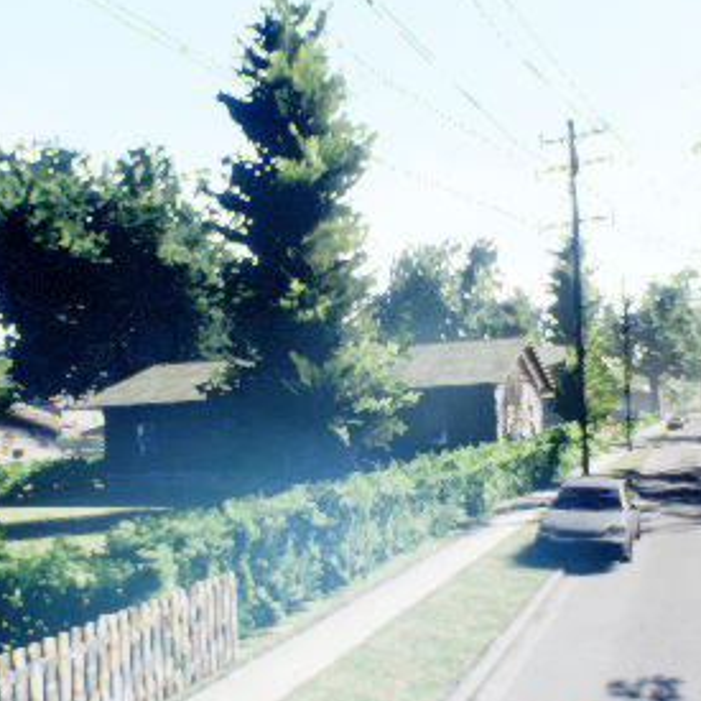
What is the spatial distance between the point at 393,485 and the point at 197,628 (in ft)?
27.5

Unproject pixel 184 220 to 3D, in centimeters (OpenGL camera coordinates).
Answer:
(-1107, 845, -5698)

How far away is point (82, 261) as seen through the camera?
55.0 metres

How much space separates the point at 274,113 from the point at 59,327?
30.6m

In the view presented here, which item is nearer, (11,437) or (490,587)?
(490,587)

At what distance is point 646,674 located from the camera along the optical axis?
31.7 feet

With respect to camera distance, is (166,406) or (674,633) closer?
(674,633)

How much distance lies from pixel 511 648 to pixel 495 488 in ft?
56.1

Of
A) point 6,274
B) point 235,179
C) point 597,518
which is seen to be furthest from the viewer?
point 6,274

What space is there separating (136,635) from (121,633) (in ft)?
0.86

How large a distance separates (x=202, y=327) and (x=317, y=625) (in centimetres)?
4613

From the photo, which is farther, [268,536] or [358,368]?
[358,368]

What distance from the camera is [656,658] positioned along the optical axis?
1022 centimetres

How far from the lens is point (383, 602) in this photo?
45.8 ft

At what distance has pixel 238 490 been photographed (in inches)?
1521

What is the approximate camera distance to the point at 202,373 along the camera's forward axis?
43125 mm

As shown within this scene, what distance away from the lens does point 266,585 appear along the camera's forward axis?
13.0m

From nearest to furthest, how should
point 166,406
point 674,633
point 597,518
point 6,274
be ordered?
point 674,633, point 597,518, point 166,406, point 6,274

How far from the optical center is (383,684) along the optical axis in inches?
378

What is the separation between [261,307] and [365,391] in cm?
541

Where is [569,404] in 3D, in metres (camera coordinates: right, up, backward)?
(13.00, -3.31, -47.52)

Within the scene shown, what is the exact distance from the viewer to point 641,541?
19266mm

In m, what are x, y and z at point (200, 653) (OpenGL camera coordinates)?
(-2.03, -4.14, -10.79)
